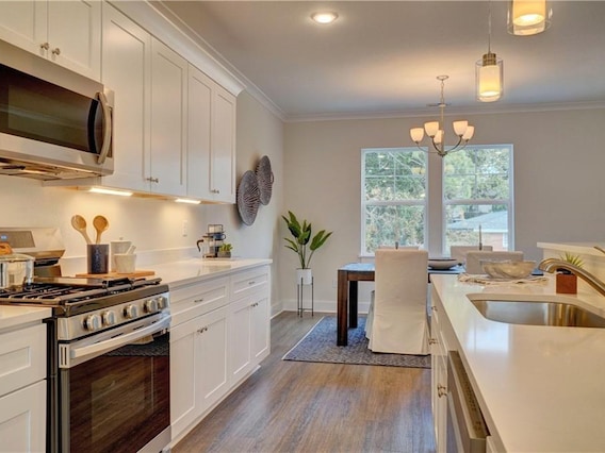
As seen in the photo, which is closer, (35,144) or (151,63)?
(35,144)

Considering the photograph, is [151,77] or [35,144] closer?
[35,144]

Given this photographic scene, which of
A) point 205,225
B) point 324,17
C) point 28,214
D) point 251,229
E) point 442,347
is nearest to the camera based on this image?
point 442,347

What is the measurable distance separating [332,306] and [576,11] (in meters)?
4.31

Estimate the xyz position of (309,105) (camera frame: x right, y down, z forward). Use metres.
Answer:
(0.09, -1.49, 5.86)

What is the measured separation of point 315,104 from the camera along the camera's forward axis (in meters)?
5.79

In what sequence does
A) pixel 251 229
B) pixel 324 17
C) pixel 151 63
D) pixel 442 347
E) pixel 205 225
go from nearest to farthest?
pixel 442 347 → pixel 151 63 → pixel 324 17 → pixel 205 225 → pixel 251 229

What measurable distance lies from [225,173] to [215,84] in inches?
27.0

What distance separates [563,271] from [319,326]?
3.59m

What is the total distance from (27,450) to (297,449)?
1.37m

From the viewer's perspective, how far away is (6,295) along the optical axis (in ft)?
5.70

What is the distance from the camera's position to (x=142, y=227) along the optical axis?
3.20 m

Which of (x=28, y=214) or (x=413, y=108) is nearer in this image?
(x=28, y=214)

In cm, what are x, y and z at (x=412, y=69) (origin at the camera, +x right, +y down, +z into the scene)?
(102, -146, 444)

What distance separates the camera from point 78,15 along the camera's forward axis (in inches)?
85.5

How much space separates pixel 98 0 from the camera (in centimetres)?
231

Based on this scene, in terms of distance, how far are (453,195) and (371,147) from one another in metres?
1.22

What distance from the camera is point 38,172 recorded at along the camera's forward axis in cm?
216

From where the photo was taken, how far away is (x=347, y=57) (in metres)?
4.12

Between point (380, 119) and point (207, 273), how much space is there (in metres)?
4.16

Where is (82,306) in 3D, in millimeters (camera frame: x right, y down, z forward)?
(-790, 289, 1706)

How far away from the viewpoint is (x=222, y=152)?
372cm

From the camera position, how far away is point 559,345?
113 centimetres
